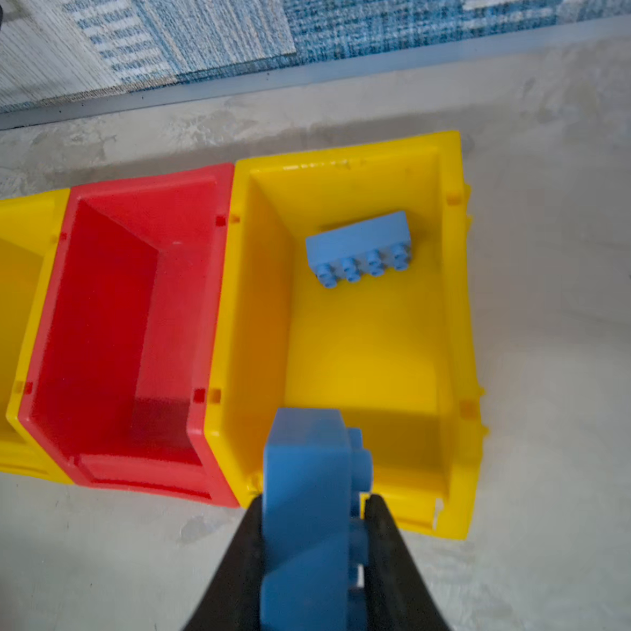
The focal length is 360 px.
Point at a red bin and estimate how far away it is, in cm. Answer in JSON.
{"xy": [145, 181], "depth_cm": 22.1}
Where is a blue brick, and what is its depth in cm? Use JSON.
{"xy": [308, 463], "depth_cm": 7.9}
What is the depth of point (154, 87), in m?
0.386
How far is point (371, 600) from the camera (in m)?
0.076
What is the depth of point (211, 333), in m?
0.182
